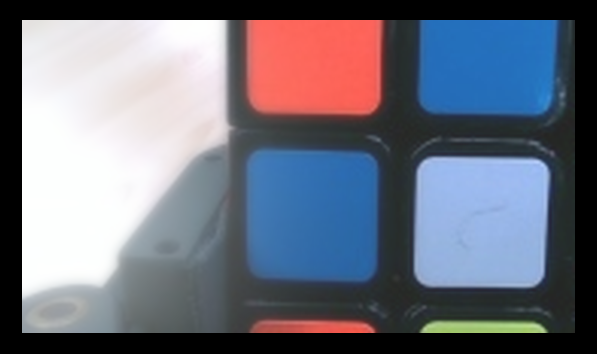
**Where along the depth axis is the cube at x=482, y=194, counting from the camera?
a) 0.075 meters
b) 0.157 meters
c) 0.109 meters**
a

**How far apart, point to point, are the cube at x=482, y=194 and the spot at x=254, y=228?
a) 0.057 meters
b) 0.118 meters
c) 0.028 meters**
c

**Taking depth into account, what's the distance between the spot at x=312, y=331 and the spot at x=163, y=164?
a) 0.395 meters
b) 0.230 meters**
b

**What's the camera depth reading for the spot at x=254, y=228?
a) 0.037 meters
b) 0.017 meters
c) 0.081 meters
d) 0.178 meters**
c

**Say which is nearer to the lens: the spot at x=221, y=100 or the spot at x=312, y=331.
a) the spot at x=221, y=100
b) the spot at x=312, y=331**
b

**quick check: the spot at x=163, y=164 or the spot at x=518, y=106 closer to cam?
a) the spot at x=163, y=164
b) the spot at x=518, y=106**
b

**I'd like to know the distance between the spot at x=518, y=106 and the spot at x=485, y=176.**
0.009 meters

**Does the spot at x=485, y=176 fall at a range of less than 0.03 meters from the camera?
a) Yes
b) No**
b

